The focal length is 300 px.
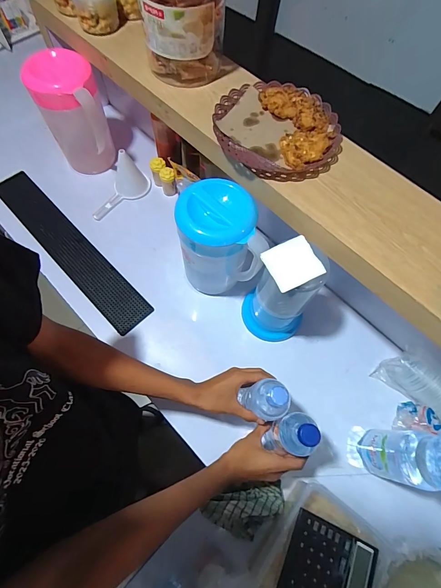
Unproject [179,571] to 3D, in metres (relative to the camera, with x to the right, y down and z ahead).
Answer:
(-0.073, 0.500, 0.539)

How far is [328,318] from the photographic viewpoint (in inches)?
29.36

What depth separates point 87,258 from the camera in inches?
30.71

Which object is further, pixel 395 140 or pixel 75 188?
pixel 395 140

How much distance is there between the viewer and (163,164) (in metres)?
0.820

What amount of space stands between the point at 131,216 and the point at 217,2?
1.625ft

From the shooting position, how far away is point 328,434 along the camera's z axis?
646 millimetres

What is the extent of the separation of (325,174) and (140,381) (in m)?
0.485

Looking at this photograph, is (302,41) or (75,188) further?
(302,41)

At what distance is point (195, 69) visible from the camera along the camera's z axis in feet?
1.915

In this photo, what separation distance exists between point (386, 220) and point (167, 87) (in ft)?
1.655

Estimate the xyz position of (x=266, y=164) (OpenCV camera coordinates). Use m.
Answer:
(0.083, -0.234, 0.540)

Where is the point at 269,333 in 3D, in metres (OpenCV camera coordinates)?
(0.117, 0.094, 0.710)

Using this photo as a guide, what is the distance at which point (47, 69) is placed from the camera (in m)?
0.653

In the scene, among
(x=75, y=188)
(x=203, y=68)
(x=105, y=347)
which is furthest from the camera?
(x=75, y=188)

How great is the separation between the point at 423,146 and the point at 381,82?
2.396ft

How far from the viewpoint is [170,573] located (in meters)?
0.539

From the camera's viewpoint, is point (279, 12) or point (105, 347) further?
point (279, 12)

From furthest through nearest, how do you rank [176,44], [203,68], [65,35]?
[65,35], [203,68], [176,44]

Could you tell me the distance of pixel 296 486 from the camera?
1.966 feet

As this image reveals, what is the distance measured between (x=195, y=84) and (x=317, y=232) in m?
0.404

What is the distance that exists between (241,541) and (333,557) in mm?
167

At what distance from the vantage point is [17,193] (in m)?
0.836
